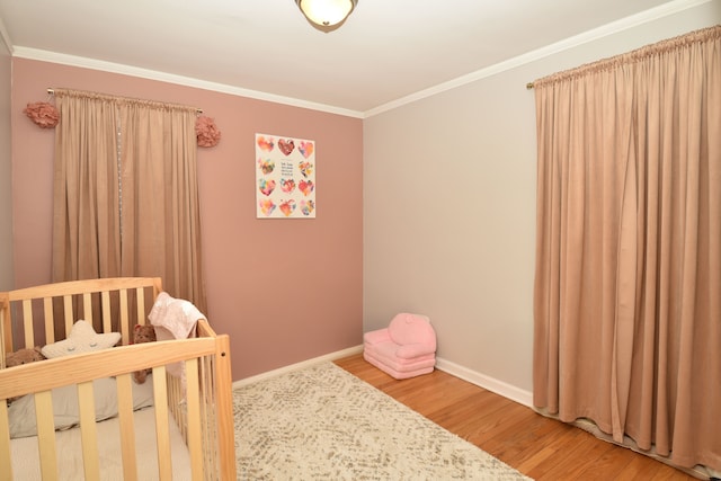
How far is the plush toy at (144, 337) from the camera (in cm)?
204.5
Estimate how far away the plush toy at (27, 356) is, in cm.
175.6
